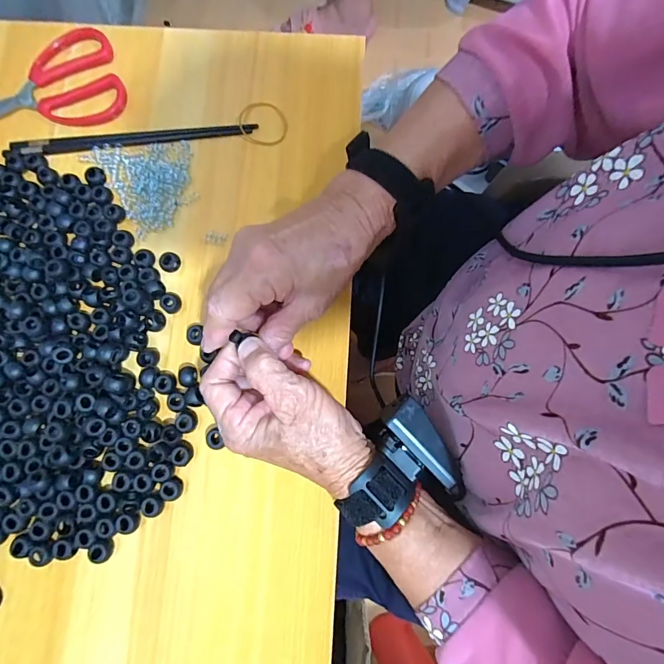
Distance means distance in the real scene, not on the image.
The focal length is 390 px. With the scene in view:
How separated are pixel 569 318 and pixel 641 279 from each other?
39mm

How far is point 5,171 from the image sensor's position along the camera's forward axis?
14.25 inches

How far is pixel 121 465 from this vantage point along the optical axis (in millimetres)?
316

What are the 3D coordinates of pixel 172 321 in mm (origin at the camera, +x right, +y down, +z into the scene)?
(-144, -10, 350)

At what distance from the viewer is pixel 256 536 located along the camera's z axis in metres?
0.330

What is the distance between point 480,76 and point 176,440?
34.6cm

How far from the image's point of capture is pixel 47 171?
0.365 meters

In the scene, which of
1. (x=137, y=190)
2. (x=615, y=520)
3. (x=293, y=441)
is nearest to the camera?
(x=615, y=520)

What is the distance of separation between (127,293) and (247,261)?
0.151 metres

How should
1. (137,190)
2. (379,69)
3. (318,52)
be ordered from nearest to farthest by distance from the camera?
(137,190) → (318,52) → (379,69)

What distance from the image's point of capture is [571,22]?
0.242 m

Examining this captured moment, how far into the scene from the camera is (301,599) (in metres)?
0.319

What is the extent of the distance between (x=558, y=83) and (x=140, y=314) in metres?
0.358

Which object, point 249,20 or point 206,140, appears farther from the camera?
point 249,20

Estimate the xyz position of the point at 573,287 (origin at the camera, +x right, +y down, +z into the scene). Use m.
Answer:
(0.133, -0.024, 0.216)

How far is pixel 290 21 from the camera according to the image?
38.53 inches

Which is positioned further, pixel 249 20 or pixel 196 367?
pixel 249 20

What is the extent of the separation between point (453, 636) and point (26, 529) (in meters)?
0.324

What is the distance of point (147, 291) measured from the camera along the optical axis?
1.099 ft

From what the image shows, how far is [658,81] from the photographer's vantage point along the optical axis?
210mm

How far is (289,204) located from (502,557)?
329 mm

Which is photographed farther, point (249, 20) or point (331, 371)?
point (249, 20)

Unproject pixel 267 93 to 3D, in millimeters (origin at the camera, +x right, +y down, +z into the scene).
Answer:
(-65, -238, 388)
